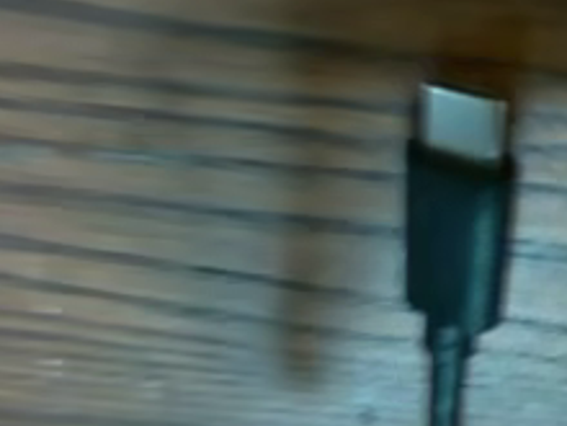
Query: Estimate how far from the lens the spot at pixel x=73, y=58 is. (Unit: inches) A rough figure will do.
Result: Around 4 inches.
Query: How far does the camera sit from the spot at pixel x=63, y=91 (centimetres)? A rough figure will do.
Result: It's roughly 10 centimetres from the lens.
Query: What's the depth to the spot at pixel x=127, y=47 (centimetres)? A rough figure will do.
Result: The camera is 9 centimetres from the spot at pixel x=127, y=47.
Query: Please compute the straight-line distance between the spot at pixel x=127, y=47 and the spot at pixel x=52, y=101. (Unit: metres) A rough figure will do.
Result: Looks like 0.01 metres.
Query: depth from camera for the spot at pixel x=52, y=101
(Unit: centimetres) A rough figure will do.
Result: 10 centimetres, roughly.
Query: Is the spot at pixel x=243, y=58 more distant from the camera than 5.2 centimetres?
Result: Yes
